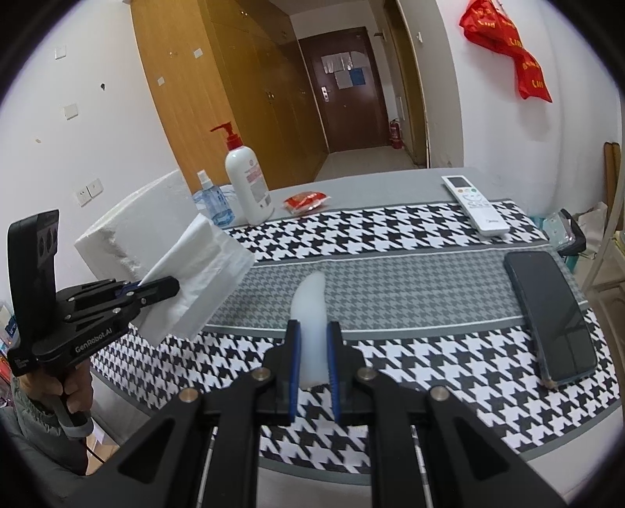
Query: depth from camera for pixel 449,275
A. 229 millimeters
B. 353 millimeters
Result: A
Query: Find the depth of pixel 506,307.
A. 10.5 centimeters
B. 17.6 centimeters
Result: B
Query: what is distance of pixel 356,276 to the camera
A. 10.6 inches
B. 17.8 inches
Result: A
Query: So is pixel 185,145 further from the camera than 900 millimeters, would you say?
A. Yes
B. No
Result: A
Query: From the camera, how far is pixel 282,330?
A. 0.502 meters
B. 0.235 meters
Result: B
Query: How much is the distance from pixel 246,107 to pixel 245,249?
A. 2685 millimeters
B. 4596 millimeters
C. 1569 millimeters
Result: C
